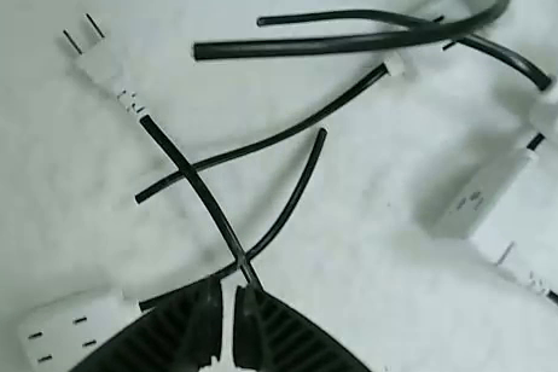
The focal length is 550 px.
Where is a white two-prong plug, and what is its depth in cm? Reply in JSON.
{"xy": [102, 52], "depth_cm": 26.2}
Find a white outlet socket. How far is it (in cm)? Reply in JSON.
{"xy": [67, 336], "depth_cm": 26.5}
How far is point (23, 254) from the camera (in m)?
0.271
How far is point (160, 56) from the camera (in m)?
0.262
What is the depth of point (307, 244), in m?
0.268
